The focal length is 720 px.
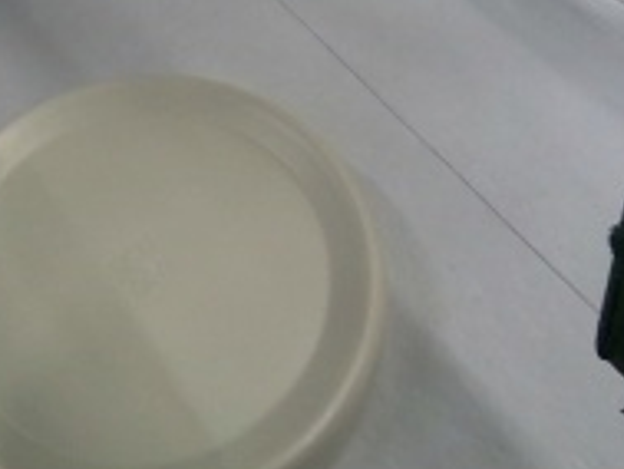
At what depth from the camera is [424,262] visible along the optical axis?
0.143 metres

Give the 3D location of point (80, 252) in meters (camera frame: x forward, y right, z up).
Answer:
(0.117, -0.039, -0.003)

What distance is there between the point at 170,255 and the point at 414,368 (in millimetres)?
48

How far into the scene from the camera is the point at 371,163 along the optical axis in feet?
0.502

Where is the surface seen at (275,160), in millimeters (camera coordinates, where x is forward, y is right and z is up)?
(128, -7, 13)

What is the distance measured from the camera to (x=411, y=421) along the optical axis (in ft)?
0.426

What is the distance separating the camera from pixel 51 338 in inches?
4.35

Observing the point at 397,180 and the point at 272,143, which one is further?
the point at 397,180

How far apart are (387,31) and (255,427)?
0.333 ft

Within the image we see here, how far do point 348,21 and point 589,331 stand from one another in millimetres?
84

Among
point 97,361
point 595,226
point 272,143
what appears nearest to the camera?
point 97,361

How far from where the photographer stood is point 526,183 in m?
0.154

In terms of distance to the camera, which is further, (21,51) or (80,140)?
(21,51)

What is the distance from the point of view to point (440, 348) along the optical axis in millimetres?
136

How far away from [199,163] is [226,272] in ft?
0.071

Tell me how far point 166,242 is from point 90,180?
1.9 cm

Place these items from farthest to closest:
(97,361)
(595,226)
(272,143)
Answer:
(595,226)
(272,143)
(97,361)

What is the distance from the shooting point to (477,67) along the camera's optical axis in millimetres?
167

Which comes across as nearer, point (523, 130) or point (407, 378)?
point (407, 378)

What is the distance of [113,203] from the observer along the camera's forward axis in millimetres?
122

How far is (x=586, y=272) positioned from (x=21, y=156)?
0.350 ft

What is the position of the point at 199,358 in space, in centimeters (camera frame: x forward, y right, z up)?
(11.2, -1.8, -1.9)

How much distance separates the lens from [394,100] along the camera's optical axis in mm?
161
